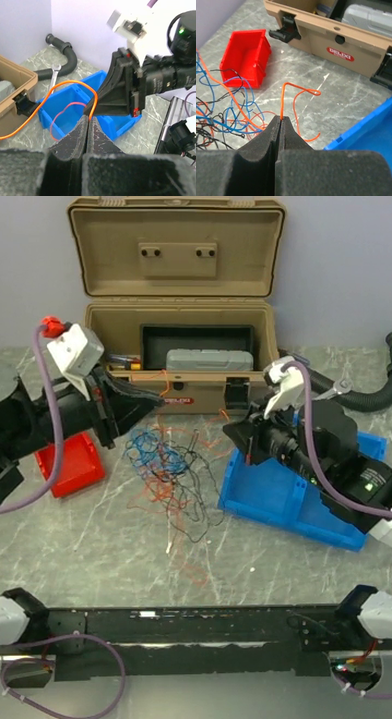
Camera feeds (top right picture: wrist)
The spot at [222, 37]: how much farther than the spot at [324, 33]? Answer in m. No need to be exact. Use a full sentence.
The extra depth of the spot at [222, 37] over the spot at [324, 33] is 0.31 metres.
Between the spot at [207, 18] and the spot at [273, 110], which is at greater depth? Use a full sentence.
Of the spot at [207, 18] and the spot at [273, 110], the camera is farther from the spot at [207, 18].
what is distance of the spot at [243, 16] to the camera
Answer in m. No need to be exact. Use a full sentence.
The spot at [243, 16] lies at roughly 0.72 metres from the camera.
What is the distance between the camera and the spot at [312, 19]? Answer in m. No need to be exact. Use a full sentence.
The distance from the camera to the spot at [312, 19] comes out to 0.39 metres.
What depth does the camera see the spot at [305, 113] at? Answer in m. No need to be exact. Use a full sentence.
From the look of it, the spot at [305, 113] is 0.48 metres from the camera.
